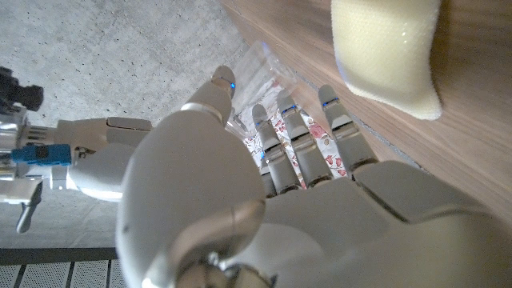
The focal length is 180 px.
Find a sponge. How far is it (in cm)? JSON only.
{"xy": [382, 29], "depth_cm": 10.9}
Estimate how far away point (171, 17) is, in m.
0.621
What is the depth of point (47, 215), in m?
0.915
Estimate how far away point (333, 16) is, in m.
0.138
